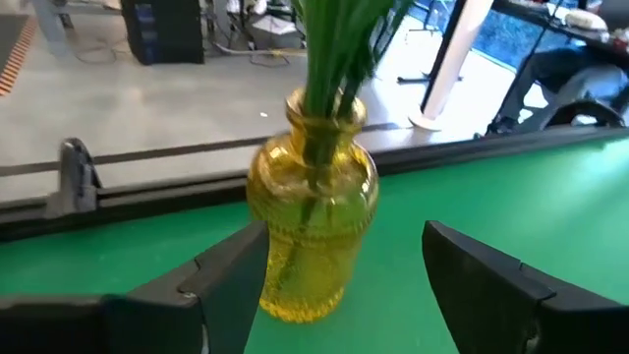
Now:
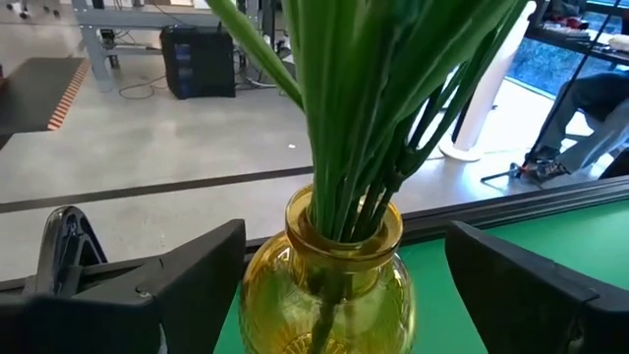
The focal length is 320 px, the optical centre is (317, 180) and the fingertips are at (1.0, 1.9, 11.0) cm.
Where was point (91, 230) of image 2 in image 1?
[92, 165]
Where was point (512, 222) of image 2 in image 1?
[470, 161]
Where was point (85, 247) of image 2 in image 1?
[92, 173]
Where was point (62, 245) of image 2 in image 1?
[75, 168]
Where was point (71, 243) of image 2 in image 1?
[80, 169]
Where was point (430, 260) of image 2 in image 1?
[396, 189]
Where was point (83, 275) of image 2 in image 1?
[97, 194]
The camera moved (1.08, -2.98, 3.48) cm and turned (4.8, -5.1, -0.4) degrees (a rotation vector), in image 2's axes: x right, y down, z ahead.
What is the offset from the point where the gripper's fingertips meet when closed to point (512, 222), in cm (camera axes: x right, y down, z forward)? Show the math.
In image 1: (470, 161)
Lens distortion: small
With the camera's turn undone = (470, 161) rotated by (-4.8, 5.1, 0.4) degrees = (506, 189)
Parallax in y = 189 - 222 = -33 px
Pixels from centre = 189 - 180 = 9 px
Depth = (focal length × move down - pixels from centre × move ahead) / parallax = (320 × (-2.98) - 9 × 3.48) / (-33) = (-953.6 - 31.32) / (-33) = -984.92 / (-33) = 29.8 cm
Right of the camera ≈ 18.4 cm
Down from the camera ≈ 4.0 cm
From the fingertips = (right, down, depth) - fingertips = (18.4, 4.0, 29.8) - (1.0, 1.9, 11.0) = (17.4, 2.1, 18.8) cm
Between the fingers? no
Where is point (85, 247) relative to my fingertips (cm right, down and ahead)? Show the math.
In image 1: (92, 173)
Lens distortion: small
With the camera's turn undone = (92, 173) rotated by (-4.8, 5.1, 0.4) degrees = (132, 198)
Parallax in y = 198 - 247 = -49 px
Pixels from centre = 198 - 180 = 18 px
Depth = (focal length × move down - pixels from centre × move ahead) / parallax = (320 × (-2.98) - 18 × 3.48) / (-49) = (-953.6 - 62.64) / (-49) = -1016.24 / (-49) = 20.7 cm
Right of the camera ≈ -15.2 cm
Down from the camera ≈ 4.4 cm
From the fingertips = (right, down, depth) - fingertips = (-15.2, 4.4, 20.7) - (1.0, 1.9, 11.0) = (-16.2, 2.5, 9.7) cm
Between the fingers? no
